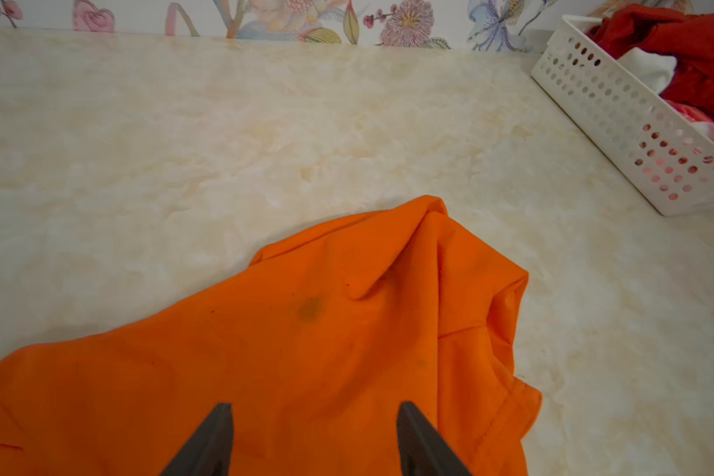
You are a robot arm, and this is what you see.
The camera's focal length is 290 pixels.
**Question:** Does the direction the gripper faces take it within 0.04 metres of the orange cloth @ (x=365, y=316)? Reply YES or NO.
**Answer:** NO.

**Question:** How far forward of the tool tip is the orange cloth @ (x=365, y=316), along the tool axis (metres)?
**Answer:** 0.105 metres.

